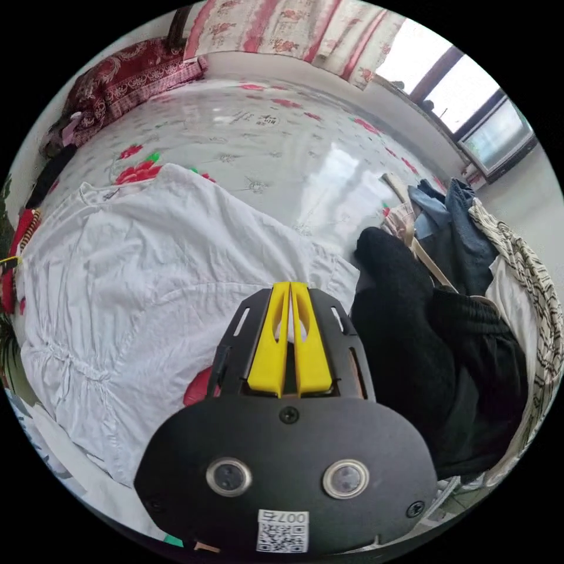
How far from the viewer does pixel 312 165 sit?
38.7cm

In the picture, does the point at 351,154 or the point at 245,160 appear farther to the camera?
the point at 351,154

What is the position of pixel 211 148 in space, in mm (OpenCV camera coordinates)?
(-194, -374, 325)

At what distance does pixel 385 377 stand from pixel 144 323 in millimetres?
362

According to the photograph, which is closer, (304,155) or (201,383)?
(201,383)

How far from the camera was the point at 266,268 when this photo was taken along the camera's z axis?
269mm

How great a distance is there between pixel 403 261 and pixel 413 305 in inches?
3.59

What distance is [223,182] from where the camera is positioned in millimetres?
299

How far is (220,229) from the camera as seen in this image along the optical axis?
26.7 cm

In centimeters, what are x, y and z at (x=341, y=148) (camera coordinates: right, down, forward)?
(22.5, -53.8, 48.1)

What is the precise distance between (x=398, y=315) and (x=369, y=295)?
71 mm

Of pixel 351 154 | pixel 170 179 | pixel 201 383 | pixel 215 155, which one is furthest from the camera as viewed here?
pixel 351 154

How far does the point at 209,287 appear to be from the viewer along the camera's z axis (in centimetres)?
23.6

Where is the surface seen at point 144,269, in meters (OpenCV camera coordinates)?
(-0.229, -0.029, 0.216)

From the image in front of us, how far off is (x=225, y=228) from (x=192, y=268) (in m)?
0.092

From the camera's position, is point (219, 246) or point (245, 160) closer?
point (219, 246)

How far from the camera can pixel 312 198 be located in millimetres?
344

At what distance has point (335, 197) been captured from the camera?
368 mm

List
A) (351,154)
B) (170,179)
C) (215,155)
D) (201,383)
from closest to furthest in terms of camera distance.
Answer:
(201,383) → (170,179) → (215,155) → (351,154)

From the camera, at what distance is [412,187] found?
0.494m

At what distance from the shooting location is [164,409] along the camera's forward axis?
167mm

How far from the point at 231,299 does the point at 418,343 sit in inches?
10.69

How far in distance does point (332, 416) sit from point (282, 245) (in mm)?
272
